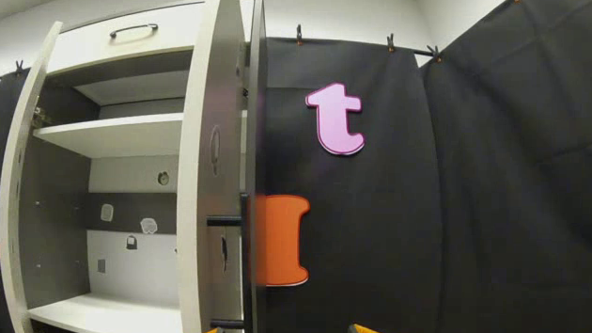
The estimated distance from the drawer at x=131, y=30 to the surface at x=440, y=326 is 1353 millimeters.
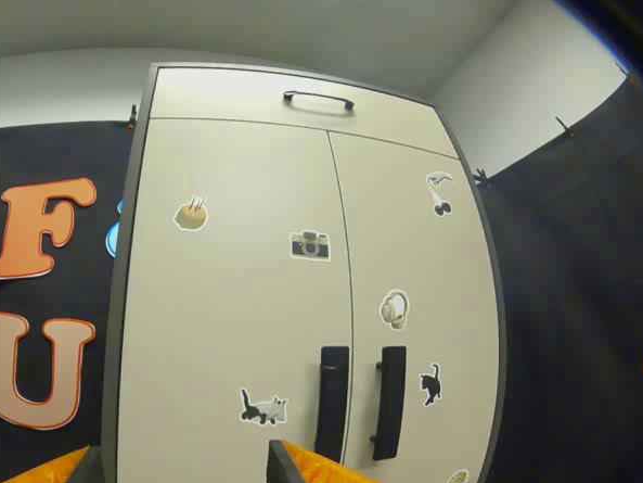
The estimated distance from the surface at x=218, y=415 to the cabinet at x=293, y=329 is 130 millimeters.
